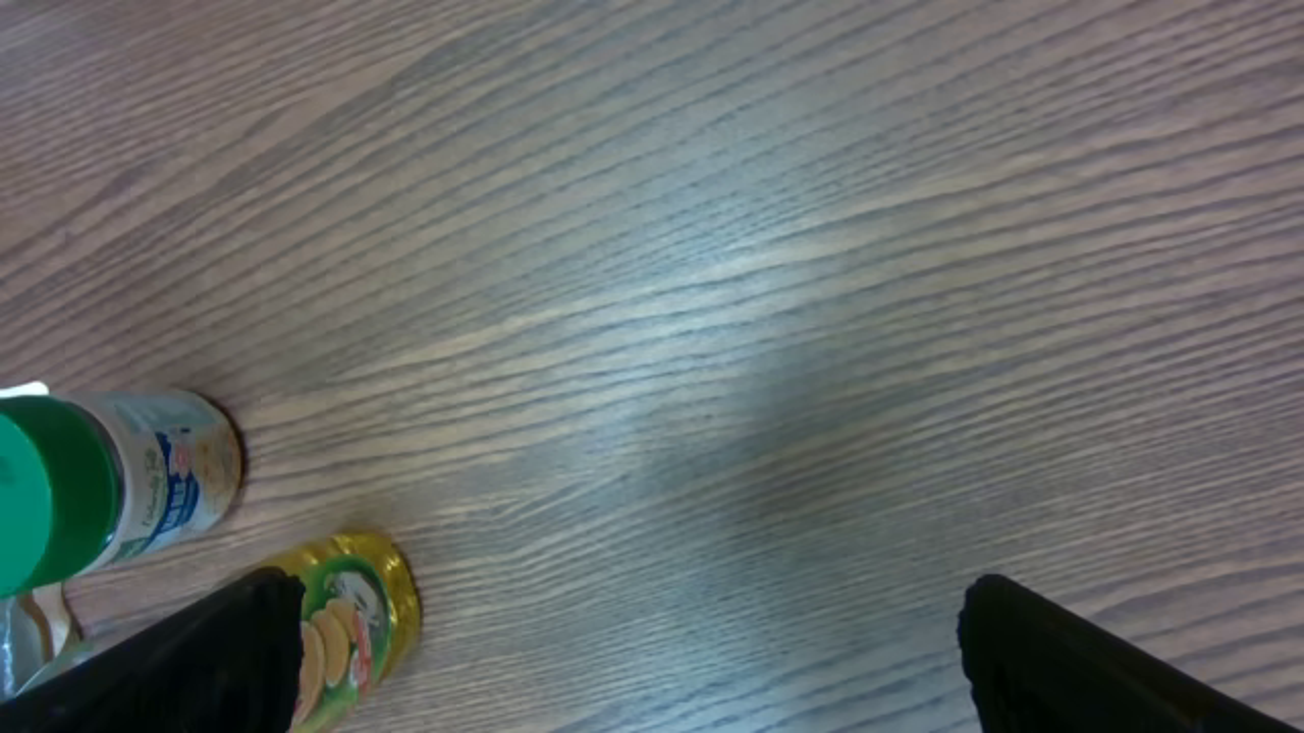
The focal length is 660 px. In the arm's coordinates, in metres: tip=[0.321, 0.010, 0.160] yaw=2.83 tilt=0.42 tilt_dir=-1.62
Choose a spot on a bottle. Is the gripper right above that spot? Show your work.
Bottle: pixel (119, 461)
Spot straight below the gripper: (696, 442)
Error right in the picture ≈ -0.199 m
Error up in the picture ≈ -0.004 m
Picture right, in the arm's axes = (cos(yaw), sin(yaw)) = (cos(2.83), sin(2.83)) = (-0.952, 0.307)
Picture up, in the arm's axes = (-sin(yaw), cos(yaw)) = (-0.307, -0.952)
Move = error right * picture right + error up * picture up = -0.199 * (-0.952, 0.307) + (-0.004) * (-0.307, -0.952) = (0.191, -0.057) m
New position = tip + move = (0.321, 0.010) + (0.191, -0.057) = (0.512, -0.047) m
Distance to move = sqrt(0.191^2 + (-0.057)^2) = 0.199 m
Lined up (within 0.02 m)? 0.199 >= 0.02, so no
